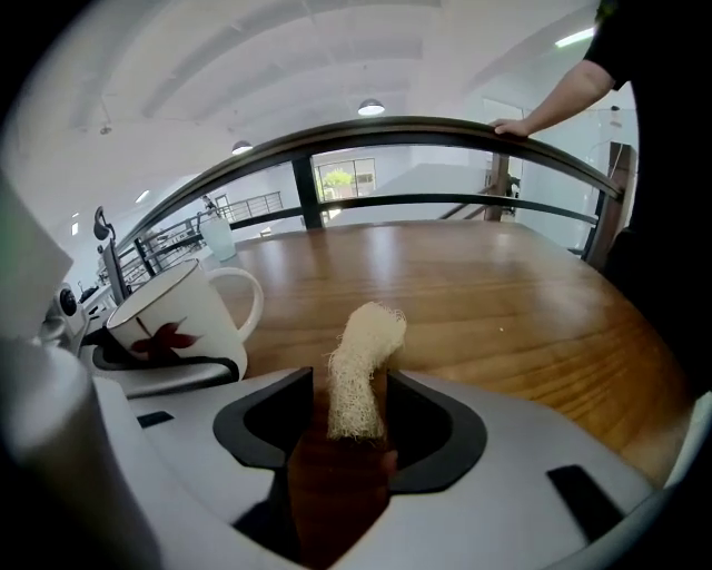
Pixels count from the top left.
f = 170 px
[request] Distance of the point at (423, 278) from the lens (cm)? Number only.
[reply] 20.0
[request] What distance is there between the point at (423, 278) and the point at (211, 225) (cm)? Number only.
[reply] 50.0
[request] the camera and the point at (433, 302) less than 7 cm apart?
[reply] no
